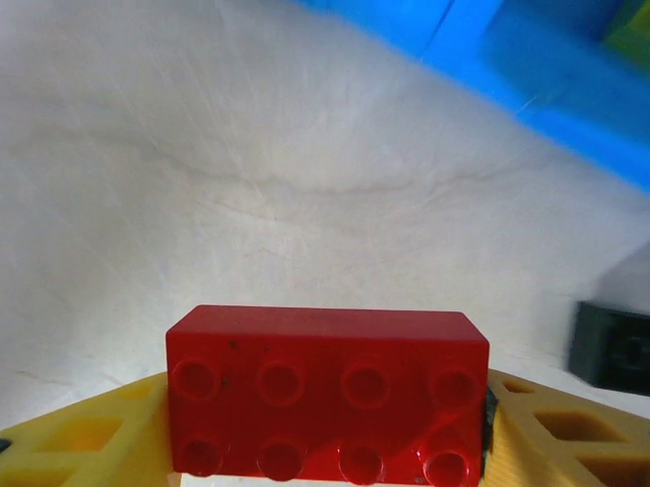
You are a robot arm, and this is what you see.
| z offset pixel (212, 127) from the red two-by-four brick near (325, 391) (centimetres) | 10.1 |
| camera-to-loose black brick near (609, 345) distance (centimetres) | 15.3 |
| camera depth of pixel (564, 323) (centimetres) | 17.6 |
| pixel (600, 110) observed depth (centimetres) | 12.3 |
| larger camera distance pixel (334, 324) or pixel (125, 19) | pixel (125, 19) |
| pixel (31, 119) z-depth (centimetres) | 18.0 |
